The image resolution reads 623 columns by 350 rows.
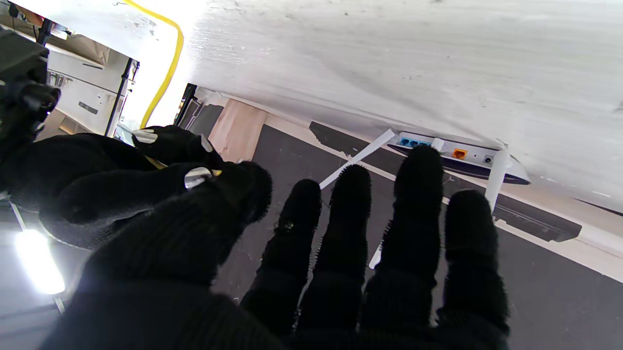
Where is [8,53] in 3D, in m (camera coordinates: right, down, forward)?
(-0.146, -0.060, 0.125)

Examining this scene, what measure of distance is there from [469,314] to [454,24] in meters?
0.137

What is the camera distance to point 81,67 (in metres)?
1.928

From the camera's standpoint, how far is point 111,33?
50.8cm

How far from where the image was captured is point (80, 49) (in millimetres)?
1533

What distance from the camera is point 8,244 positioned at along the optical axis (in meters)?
2.416

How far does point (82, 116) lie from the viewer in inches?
73.95

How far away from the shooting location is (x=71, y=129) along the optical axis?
196.7cm

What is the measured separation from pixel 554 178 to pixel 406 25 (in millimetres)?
352

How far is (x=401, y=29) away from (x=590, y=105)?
4.96 inches

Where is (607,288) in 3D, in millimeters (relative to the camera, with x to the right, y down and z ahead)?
(498, 187, 434)

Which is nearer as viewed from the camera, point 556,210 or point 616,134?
point 616,134

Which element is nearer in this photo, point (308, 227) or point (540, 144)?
point (308, 227)

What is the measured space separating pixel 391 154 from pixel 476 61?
1.544 ft

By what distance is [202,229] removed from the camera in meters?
0.064

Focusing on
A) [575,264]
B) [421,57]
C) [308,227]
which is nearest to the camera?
[308,227]

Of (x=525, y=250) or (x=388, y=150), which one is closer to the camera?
(x=525, y=250)

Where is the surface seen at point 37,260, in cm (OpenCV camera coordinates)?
(-245.9, 75.1, 235.2)

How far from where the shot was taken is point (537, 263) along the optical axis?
1.568ft

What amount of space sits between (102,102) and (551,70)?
2.292 metres

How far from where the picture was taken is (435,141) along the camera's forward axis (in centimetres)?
35.7

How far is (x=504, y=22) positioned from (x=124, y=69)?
2.168m

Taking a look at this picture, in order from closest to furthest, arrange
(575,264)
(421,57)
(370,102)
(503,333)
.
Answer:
(503,333) → (421,57) → (370,102) → (575,264)
